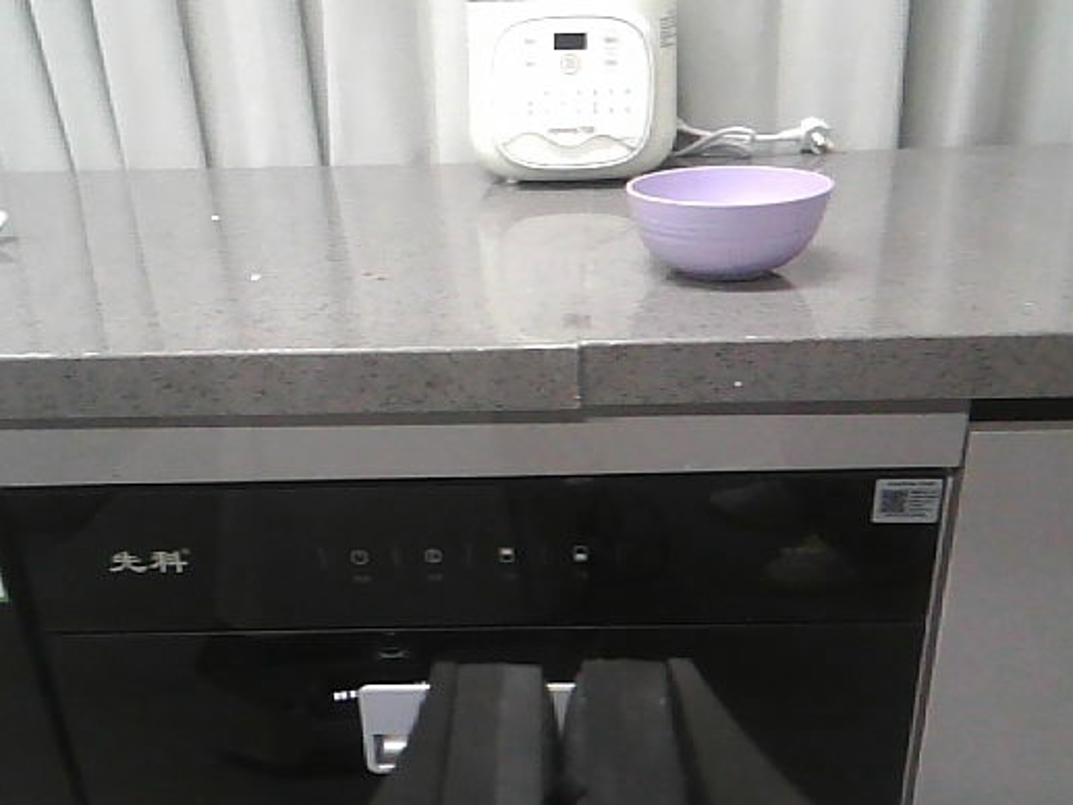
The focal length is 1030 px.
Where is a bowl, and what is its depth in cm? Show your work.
Pixel: (719, 223)
Edge pixels: (636, 223), (818, 223)
Size in pixels = 818 − 636 = 182 px
Physical size ≈ 11.6 cm
Distance from the camera = focal length × physical size ÷ size in pixels = 1030 × 11.6 ÷ 182 = 65.6 cm
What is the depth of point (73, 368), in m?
0.600
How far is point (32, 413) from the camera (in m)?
0.615
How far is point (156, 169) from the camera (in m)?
1.193
